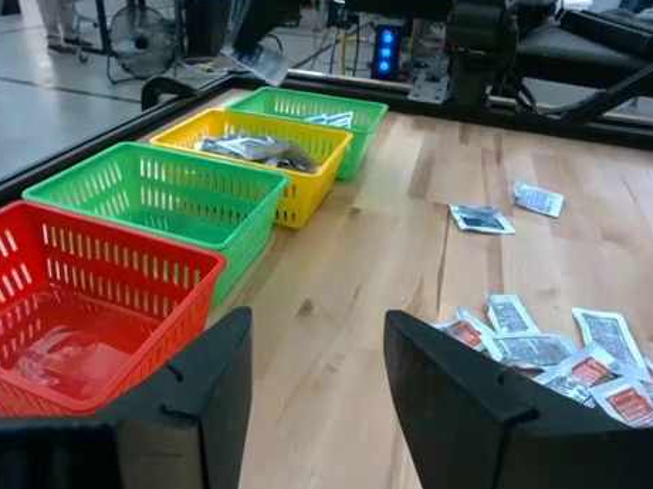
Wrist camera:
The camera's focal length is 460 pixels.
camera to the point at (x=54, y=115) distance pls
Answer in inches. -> 110.1 in
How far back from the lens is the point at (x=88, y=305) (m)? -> 0.297 m
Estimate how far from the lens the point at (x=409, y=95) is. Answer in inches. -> 30.9 in
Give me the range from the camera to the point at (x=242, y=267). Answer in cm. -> 34.1 cm
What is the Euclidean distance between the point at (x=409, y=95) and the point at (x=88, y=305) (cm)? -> 64.2 cm
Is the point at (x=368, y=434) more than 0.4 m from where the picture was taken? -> nope
